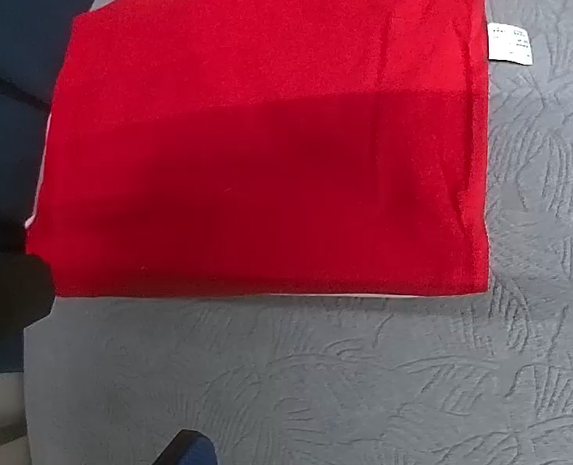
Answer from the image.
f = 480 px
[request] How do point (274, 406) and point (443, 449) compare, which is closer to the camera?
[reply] Point (443, 449)
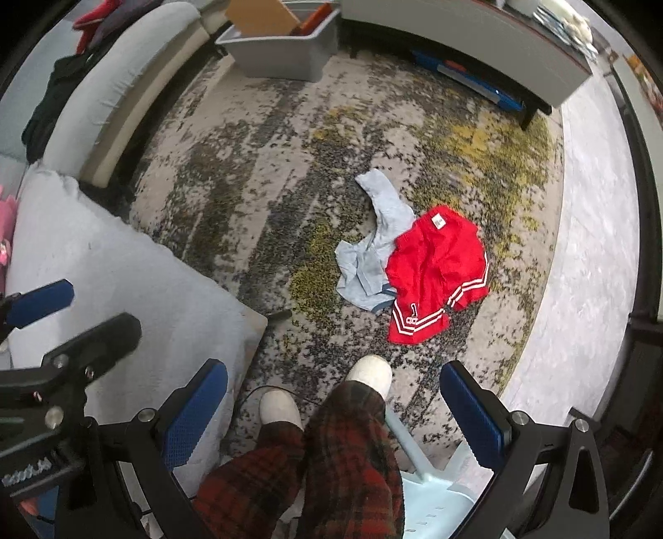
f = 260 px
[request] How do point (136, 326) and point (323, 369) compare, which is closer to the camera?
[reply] Point (136, 326)
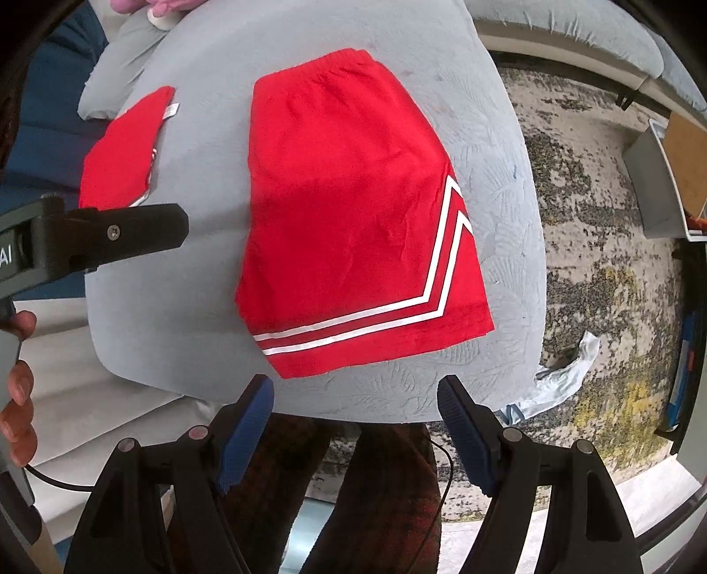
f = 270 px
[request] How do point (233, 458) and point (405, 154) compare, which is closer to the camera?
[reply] Point (233, 458)
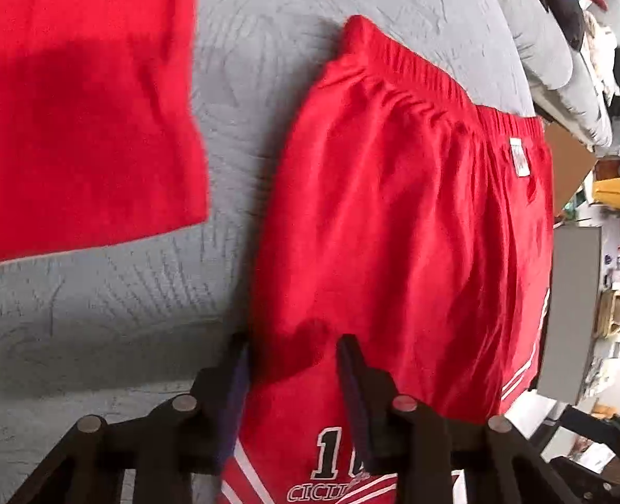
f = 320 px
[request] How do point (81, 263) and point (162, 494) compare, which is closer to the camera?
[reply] Point (162, 494)
